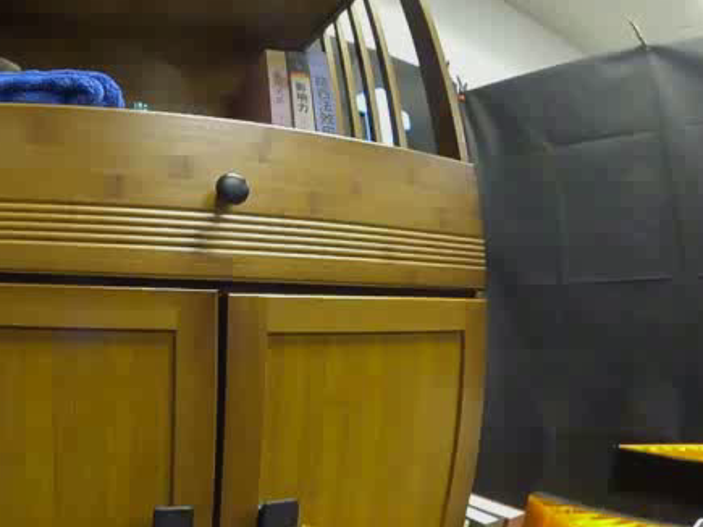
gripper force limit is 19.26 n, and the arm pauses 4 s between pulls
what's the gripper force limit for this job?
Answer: 19.26 n
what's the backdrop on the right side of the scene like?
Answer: there's a large dark grey or black sheet hanging up, with visible creases in it.
Tell me the distance between the camera and the round dark knob seen at (231, 188).
Answer: The round dark knob seen at (231, 188) sits about 0.395 m away.
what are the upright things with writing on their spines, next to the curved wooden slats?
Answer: they're books standing on the shelf.
Find the depth of the blue cloth seen at (18, 88).
Answer: Close to 0.375 m.
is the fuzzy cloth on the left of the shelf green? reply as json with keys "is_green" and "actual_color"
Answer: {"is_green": false, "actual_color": "blue"}
